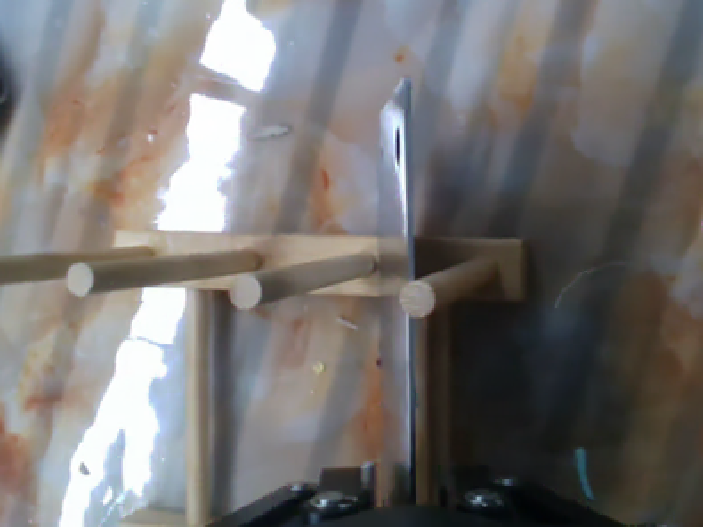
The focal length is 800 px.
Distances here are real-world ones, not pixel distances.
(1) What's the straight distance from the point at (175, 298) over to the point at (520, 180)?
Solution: 14.5 cm
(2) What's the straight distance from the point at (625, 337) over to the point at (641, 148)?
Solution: 6.4 cm
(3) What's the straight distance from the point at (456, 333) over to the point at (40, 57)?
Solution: 20.5 cm
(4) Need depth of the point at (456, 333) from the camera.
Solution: 28.9 cm
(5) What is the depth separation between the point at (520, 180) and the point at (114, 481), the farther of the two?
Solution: 6.2 cm
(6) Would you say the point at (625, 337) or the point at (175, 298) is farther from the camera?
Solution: The point at (175, 298)
